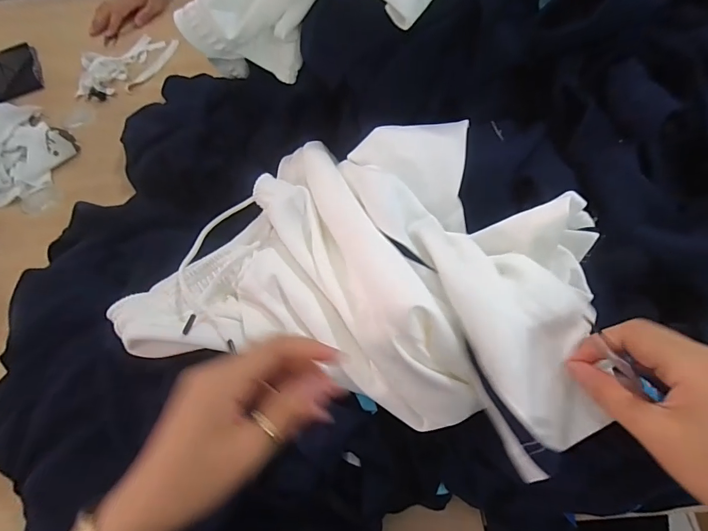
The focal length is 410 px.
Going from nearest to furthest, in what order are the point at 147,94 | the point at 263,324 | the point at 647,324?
1. the point at 647,324
2. the point at 263,324
3. the point at 147,94

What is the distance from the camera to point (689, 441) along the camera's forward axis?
0.213m

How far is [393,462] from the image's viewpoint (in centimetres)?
35.0

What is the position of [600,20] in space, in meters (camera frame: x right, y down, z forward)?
(0.205, -0.204, 0.343)

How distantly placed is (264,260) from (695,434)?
1.024ft

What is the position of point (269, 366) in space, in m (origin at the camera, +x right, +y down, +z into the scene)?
(-0.050, 0.060, 0.244)

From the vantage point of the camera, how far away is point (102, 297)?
0.422 metres

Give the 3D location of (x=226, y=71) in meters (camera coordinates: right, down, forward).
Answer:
(-0.187, -0.284, 0.602)

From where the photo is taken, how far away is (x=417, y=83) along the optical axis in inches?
14.74

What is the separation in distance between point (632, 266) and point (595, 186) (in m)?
0.074

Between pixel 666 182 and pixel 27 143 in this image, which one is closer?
pixel 666 182

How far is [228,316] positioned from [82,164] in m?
0.539

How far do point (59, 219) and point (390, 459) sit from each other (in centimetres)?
60.7

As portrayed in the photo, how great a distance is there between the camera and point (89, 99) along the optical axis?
78.0 centimetres

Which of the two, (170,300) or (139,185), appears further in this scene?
(139,185)

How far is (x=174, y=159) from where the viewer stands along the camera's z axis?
57.3cm

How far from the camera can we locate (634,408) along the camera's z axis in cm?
23.2

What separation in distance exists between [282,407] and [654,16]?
41.4cm

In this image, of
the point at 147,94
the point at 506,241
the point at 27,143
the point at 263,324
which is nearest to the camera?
the point at 506,241

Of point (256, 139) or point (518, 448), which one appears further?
point (256, 139)

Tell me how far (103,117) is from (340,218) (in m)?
0.649

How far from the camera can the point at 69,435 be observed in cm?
38.5

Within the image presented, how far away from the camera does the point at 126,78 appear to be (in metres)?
0.807
